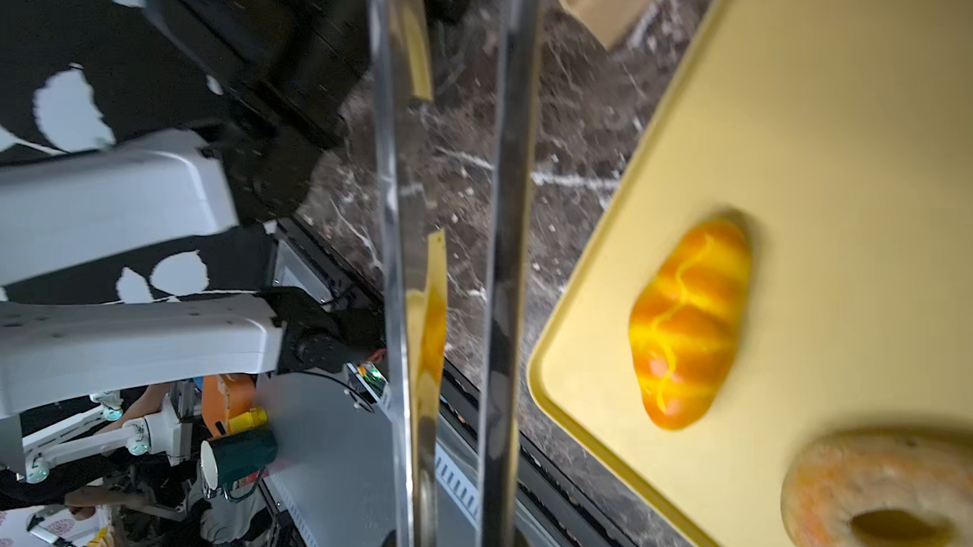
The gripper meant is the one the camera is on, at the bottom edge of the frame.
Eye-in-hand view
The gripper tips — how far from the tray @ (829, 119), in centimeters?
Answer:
28.3
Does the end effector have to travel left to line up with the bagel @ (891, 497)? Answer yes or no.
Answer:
no
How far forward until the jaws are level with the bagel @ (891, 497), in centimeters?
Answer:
7.1
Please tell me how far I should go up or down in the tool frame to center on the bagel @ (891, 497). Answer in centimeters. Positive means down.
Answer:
6.7
